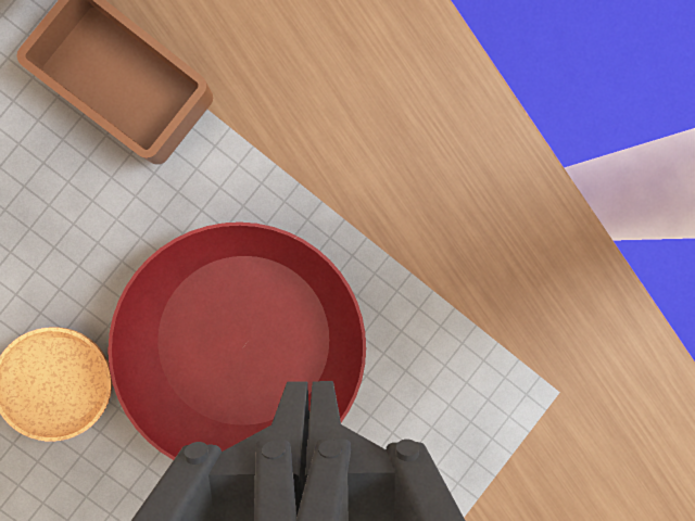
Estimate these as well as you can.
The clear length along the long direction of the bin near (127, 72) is 7.9 centimetres.
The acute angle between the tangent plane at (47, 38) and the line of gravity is 1 deg.
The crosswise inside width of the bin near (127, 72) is 4.6 centimetres.
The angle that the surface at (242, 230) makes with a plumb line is 22 deg.
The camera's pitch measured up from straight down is 5 deg.
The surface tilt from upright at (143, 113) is 90 deg.
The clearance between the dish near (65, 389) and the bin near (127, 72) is 10.3 centimetres.
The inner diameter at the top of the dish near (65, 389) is 5.9 centimetres.
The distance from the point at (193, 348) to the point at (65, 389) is 7.5 centimetres.
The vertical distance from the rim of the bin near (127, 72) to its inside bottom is 2.1 centimetres.
